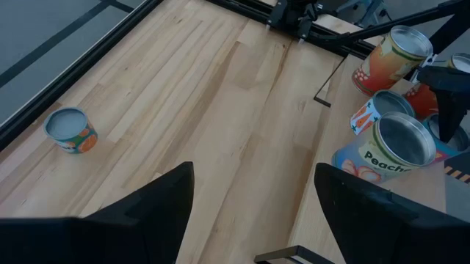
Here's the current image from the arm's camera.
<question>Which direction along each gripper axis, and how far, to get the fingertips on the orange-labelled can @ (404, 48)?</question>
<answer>0.238 m right, 0.056 m up, 0.277 m forward</answer>
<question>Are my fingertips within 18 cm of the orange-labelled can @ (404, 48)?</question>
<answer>no</answer>
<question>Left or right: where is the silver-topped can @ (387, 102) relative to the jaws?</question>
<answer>right</answer>
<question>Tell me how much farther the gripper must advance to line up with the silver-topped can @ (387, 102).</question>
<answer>0.250 m</answer>
